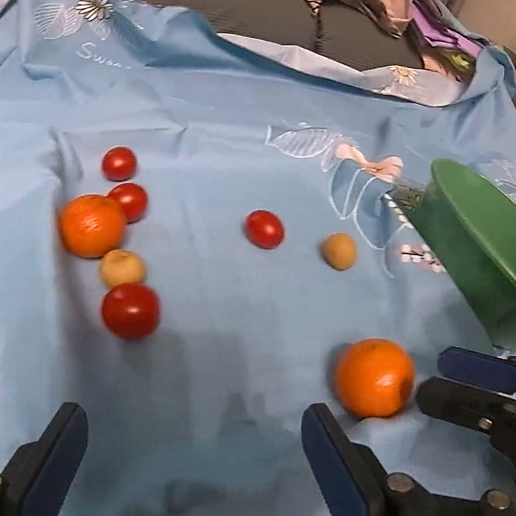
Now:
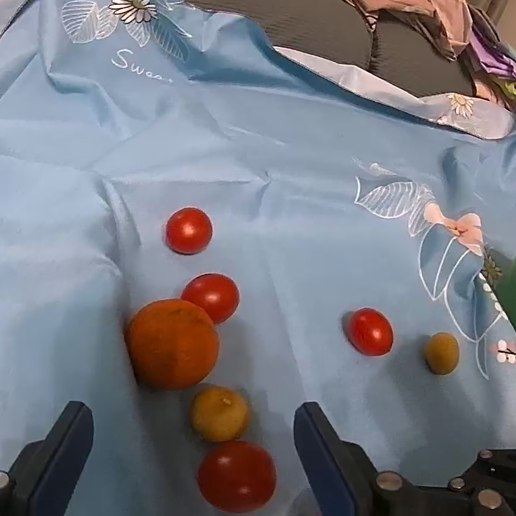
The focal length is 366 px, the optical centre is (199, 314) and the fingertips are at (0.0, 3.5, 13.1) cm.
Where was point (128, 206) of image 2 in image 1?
[74, 148]
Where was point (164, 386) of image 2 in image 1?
[82, 250]
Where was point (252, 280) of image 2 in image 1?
[167, 196]
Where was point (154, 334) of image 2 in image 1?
[74, 213]
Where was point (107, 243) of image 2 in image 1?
[52, 165]
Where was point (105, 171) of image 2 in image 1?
[57, 124]
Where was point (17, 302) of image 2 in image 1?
out of view
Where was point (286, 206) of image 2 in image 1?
[202, 147]
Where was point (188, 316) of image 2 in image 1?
[99, 201]
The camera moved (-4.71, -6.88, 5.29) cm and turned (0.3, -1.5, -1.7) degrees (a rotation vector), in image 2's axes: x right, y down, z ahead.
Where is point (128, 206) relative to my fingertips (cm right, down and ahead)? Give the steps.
Match in image 1: (74, 148)
Lens distortion: too large to triangulate
Depth by eye ≈ 21.3 cm
Right of the camera ≈ -4.3 cm
Down from the camera ≈ -6.6 cm
Offset = (right, down, depth) - fingertips = (-4.3, -6.6, 21.3) - (0.0, 3.5, 13.1) = (-4.3, -10.1, 8.2) cm
Would closing now pinch that exact spot? no
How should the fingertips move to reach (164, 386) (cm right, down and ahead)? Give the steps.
Match in image 1: (82, 250)
Lens distortion: small
Corrected for the turn = (82, 250) rotated by (-0.3, 1.5, 1.7) degrees = (94, 249)
Parallax in y = 249 - 386 = -137 px
Pixels from centre = 249 - 314 = -65 px
Depth = (focal length · move down - pixels from centre · move ahead) / parallax = (366 · (-6.88) - (-65) · 5.29) / (-137) = (-2518.08 - (-343.85)) / (-137) = -2174.23 / (-137) = 15.9 cm
Right of the camera = (x - centre x) · depth / focal length = (164 - 199) · 15.9 / 366 = -1.5 cm
Down from the camera = (y - centre y) · depth / focal length = (386 - 314) · 15.9 / 366 = 3.1 cm
Offset = (right, down, depth) - fingertips = (-1.5, 3.1, 15.9) - (0.0, 3.5, 13.1) = (-1.5, -0.4, 2.8) cm
Would closing now pinch that exact spot? no
